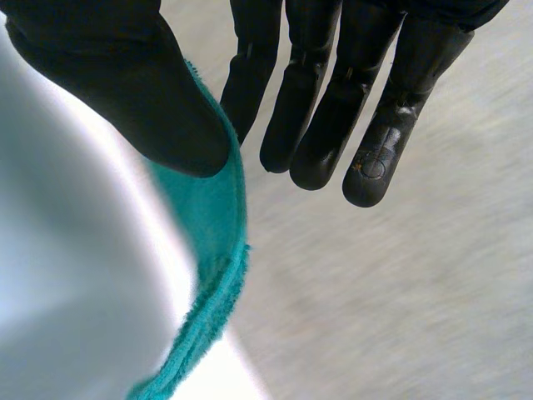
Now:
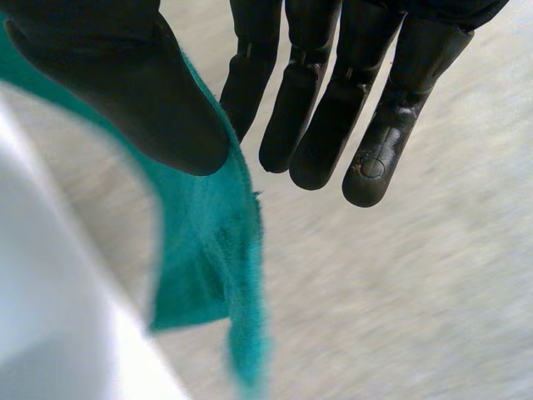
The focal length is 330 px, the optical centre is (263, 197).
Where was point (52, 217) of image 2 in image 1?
[132, 198]
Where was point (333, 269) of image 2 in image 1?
[399, 261]
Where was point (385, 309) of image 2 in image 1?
[451, 304]
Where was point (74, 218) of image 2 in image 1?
[152, 200]
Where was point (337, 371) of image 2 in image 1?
[398, 361]
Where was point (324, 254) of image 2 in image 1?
[390, 245]
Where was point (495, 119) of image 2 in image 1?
out of view
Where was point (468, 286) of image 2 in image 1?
out of view
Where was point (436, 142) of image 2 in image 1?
[518, 135]
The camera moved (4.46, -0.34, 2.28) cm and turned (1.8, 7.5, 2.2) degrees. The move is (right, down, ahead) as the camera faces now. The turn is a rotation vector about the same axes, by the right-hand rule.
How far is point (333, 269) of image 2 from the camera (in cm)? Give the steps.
In image 1: (399, 261)
Lens distortion: small
Corrected for the turn = (399, 261) rotated by (-1.8, -7.5, -2.2) degrees = (354, 264)
Disparity in x = 354 − 333 = 21 px
Pixels from centre = 354 − 263 = 91 px
Depth = (focal length × move right − pixels from centre × move ahead) / disparity = (330 × 4.46 − 91 × 2.28) / 21 = (1471.8 − 207.48) / 21 = 1264.32 / 21 = 60.2 cm
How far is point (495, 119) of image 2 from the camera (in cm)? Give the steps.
In image 1: out of view, so can't triangulate
Depth ≈ 58.3 cm
